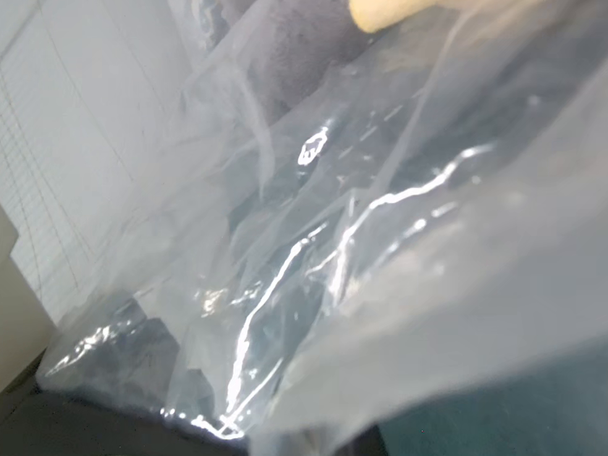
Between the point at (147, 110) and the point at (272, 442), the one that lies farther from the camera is the point at (147, 110).
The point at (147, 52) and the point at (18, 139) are 0.22 meters apart.
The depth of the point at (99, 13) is 0.61 meters.
